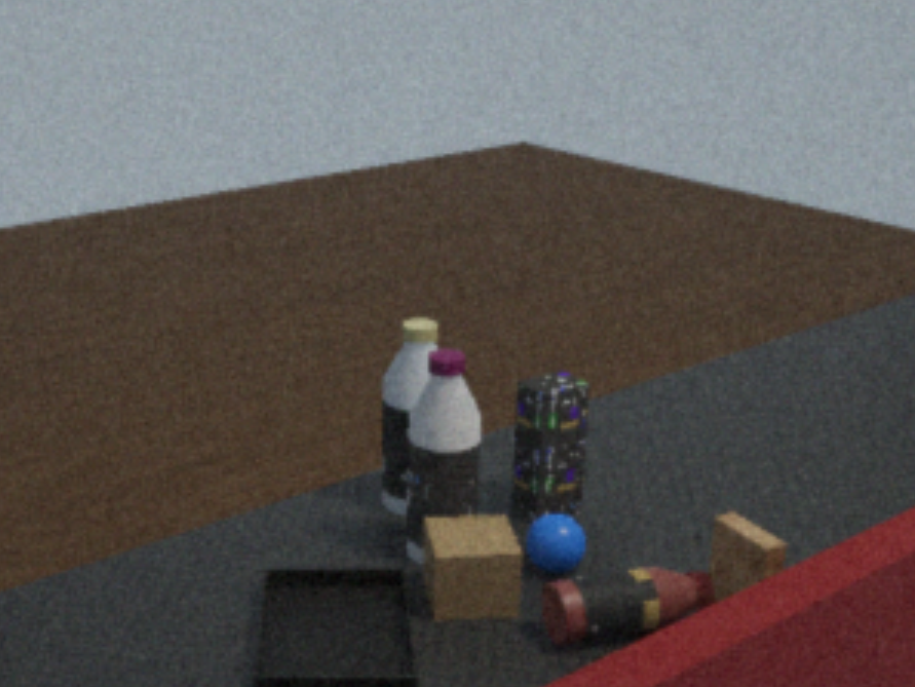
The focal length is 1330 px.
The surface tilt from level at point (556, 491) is 90°.
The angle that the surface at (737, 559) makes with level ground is 90°.
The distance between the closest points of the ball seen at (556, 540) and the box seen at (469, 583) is 0.021 meters.
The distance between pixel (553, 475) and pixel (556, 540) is 0.107 meters.
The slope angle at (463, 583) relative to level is 90°.
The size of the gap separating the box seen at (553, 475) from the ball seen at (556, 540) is 0.054 meters.
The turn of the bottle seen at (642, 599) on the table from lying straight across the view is 21°.
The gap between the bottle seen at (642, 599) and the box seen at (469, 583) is 0.018 meters.
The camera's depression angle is 20°.
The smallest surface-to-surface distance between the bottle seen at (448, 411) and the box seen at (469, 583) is 0.017 meters.
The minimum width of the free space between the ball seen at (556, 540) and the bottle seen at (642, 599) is 0.051 meters.
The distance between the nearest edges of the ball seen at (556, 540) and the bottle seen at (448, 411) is 0.043 meters.
